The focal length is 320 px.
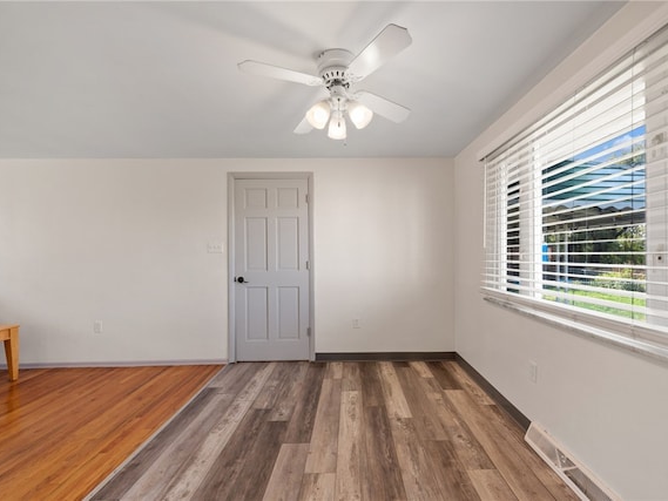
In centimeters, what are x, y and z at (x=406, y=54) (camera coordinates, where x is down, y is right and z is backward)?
(-103, 39, -168)

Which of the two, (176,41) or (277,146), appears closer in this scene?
(176,41)

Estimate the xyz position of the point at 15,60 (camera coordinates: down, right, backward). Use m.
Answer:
(-1.03, -1.71, -1.83)

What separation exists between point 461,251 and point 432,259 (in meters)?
0.34

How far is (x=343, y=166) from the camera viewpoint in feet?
11.7

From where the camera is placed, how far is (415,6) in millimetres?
1364

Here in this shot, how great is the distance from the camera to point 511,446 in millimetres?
1888

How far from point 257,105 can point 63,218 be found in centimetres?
278

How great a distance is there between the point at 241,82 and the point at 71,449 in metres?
2.49

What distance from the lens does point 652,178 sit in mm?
1216

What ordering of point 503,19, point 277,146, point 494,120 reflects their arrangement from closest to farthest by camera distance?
1. point 503,19
2. point 494,120
3. point 277,146

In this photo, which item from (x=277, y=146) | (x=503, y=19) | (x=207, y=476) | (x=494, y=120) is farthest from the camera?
(x=277, y=146)

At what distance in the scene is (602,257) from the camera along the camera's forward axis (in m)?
1.54

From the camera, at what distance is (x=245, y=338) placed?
363cm

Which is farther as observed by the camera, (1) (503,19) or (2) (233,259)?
(2) (233,259)

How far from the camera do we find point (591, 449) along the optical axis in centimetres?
151

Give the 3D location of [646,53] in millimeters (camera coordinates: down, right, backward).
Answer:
(-776, 1230, -1214)

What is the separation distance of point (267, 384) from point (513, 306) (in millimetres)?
2181

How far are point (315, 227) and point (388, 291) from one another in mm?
1069

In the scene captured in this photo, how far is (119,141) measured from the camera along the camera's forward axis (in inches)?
121

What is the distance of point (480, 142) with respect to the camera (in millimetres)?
2823

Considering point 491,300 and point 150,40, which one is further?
point 491,300

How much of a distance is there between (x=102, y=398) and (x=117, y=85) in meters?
2.47
